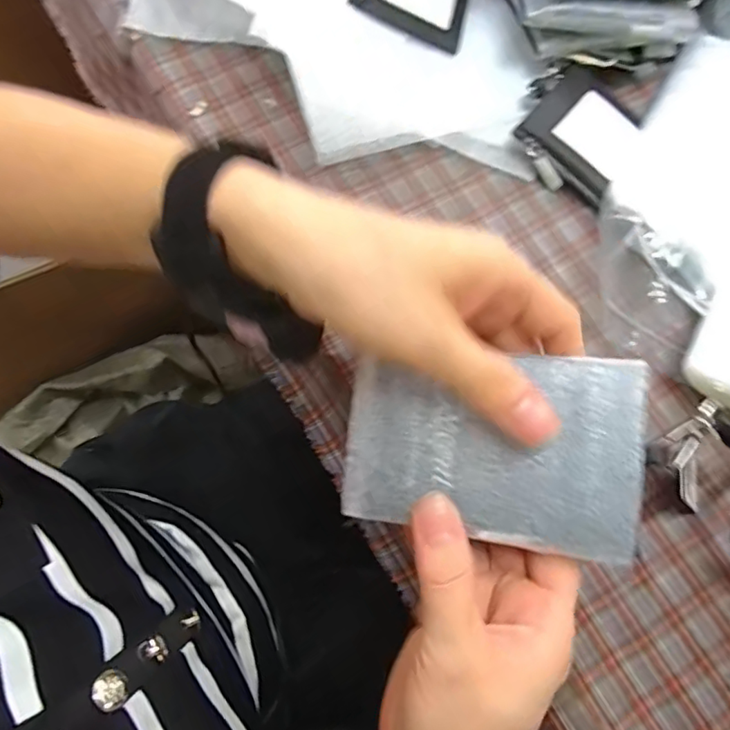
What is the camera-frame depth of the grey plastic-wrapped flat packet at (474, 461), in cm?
22.2
